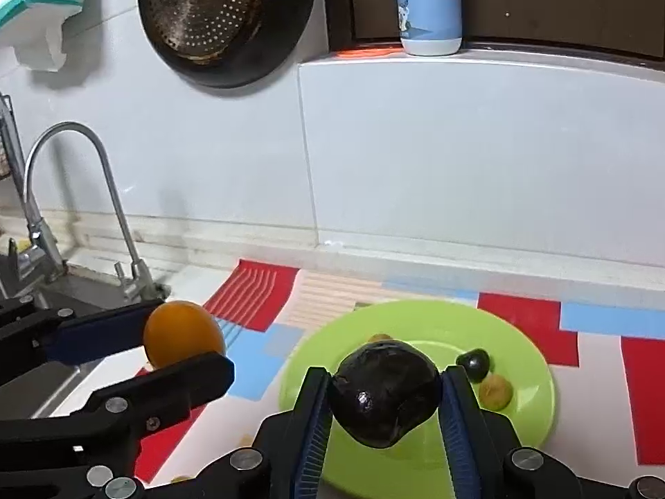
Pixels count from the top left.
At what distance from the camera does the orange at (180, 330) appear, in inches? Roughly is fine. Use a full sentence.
In camera coordinates, the orange at (180, 330) has a depth of 5 in.
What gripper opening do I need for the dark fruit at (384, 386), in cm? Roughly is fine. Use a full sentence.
The physical width of the dark fruit at (384, 386) comes out to 3 cm.
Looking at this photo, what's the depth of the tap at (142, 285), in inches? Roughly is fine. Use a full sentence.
The camera is separated from the tap at (142, 285) by 19 in.
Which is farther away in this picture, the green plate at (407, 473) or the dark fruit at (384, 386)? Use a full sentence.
Given the green plate at (407, 473) and the dark fruit at (384, 386), the farther one from the lens is the green plate.
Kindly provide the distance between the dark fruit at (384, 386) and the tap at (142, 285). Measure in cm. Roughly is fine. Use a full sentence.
In the real scene, the dark fruit at (384, 386) and the tap at (142, 285) are separated by 49 cm, point to point.
